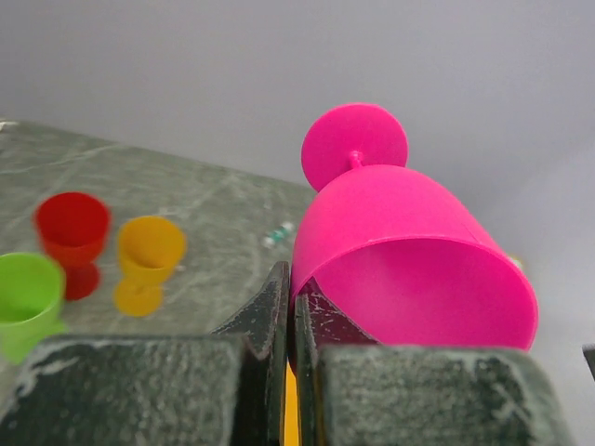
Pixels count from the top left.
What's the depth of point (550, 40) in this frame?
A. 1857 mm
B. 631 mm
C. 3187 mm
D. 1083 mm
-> B.
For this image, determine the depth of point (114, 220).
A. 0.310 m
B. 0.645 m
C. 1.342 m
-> B.
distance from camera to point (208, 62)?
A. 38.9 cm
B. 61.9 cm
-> B.
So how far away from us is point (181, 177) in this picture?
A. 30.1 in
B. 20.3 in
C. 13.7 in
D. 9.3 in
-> A.
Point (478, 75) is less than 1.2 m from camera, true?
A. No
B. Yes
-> B.
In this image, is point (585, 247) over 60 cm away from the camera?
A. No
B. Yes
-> B.
